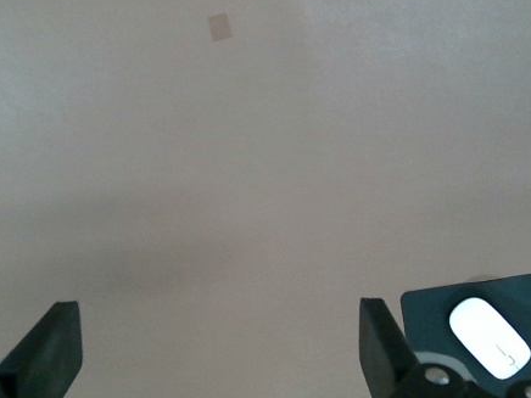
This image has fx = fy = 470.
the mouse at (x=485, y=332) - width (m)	0.06
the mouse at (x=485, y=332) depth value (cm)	56
